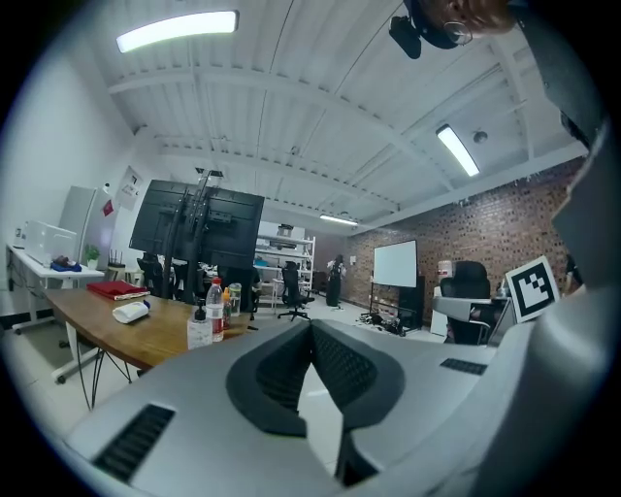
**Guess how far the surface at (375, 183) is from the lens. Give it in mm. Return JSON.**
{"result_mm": 3123}

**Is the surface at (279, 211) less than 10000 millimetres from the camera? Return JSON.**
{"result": true}

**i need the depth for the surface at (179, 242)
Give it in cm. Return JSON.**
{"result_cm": 105.1}

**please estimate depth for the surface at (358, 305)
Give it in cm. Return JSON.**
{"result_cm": 478.1}

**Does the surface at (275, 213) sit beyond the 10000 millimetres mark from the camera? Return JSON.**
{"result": false}

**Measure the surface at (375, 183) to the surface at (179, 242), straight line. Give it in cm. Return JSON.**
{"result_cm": 367.5}

